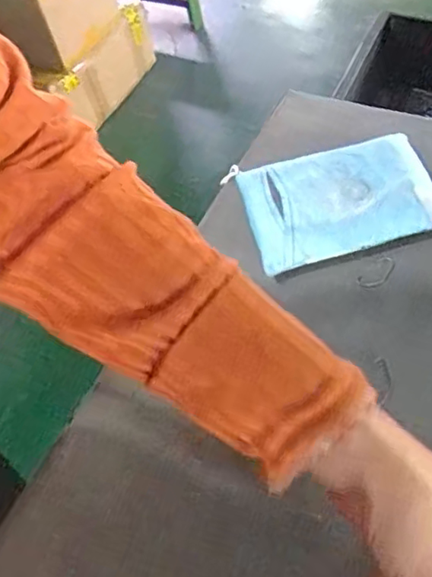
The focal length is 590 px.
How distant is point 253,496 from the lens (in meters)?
0.407

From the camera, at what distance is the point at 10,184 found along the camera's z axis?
25.8 centimetres

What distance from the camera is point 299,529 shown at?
384mm

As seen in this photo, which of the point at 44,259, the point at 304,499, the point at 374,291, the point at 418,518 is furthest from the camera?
the point at 374,291

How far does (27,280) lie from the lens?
0.886 feet

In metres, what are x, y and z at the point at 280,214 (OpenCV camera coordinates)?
(0.055, -0.064, 0.501)

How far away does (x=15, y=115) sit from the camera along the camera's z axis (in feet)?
0.818

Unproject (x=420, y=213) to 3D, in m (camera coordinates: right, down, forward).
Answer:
(0.171, -0.063, 0.476)

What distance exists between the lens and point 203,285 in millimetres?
263

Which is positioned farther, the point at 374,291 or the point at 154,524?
the point at 374,291

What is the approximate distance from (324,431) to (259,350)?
0.141ft

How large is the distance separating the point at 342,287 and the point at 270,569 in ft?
0.703

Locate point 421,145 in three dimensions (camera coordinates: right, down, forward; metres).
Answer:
(0.204, -0.142, 0.561)

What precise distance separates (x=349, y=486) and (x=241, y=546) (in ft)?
0.527

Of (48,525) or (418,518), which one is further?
(48,525)

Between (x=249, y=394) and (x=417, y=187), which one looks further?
(x=417, y=187)

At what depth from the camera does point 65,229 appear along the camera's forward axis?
0.857 ft

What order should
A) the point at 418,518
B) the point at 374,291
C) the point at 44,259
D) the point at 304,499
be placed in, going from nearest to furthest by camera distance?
the point at 418,518 → the point at 44,259 → the point at 304,499 → the point at 374,291

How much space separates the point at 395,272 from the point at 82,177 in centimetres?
30.6

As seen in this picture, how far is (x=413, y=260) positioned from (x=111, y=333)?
311mm

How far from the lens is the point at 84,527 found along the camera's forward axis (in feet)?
1.341

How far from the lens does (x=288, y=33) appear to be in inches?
79.39

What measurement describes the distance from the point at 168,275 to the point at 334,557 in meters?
0.221
